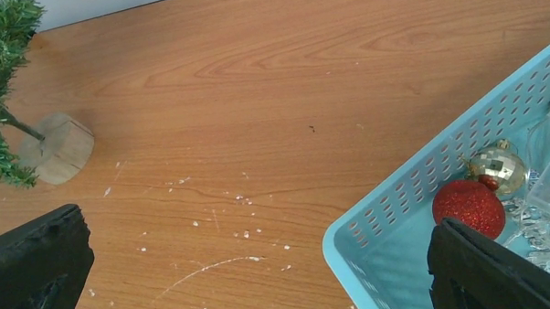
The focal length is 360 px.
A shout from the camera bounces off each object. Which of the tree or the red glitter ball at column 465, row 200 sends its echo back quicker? the red glitter ball
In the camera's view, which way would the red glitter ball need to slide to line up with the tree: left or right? left
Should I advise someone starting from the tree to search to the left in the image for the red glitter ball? no
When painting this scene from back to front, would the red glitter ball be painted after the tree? yes
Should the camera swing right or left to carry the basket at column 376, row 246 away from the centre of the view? left
